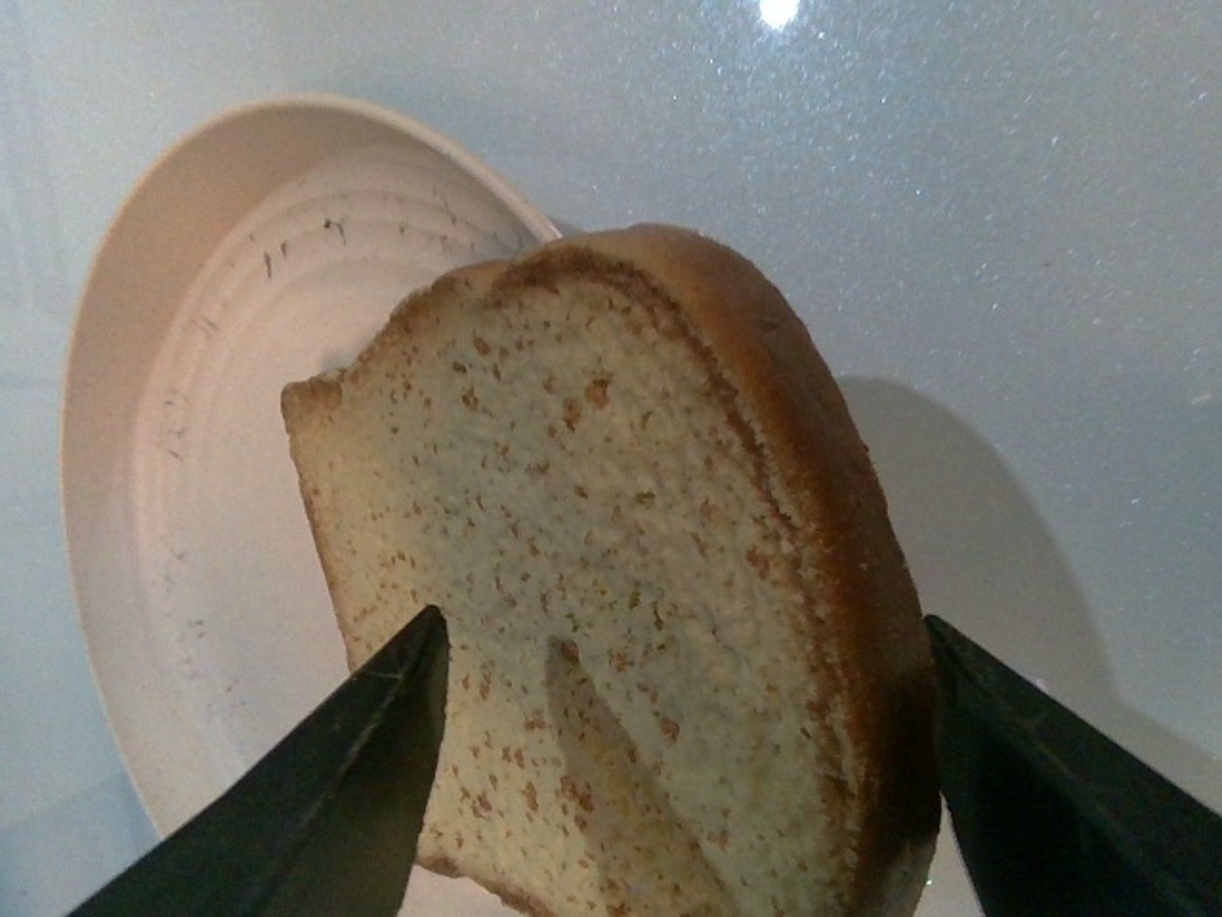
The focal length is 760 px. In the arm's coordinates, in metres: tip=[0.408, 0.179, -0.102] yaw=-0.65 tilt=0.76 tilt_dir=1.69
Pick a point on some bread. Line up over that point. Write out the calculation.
Bread: at (611, 574)
Where the gripper would land: (670, 637)
Error right in the picture ~ -0.007 m
Error up in the picture ~ 0.008 m
Picture right, in the arm's axes = (cos(yaw), sin(yaw)) = (cos(-0.65), sin(-0.65)) = (0.796, -0.605)
Picture up, in the arm's axes = (-sin(yaw), cos(yaw)) = (0.605, 0.796)
Move = error right * picture right + error up * picture up = -0.007 * (0.796, -0.605) + 0.008 * (0.605, 0.796) = (-0.001, 0.011) m
New position = tip + move = (0.408, 0.179) + (-0.001, 0.011) = (0.407, 0.190) m
Distance to move = sqrt((-0.001)**2 + 0.011**2) = 0.011 m
Lined up to begin with (within 0.02 m)? 0.011 < 0.02, so yes
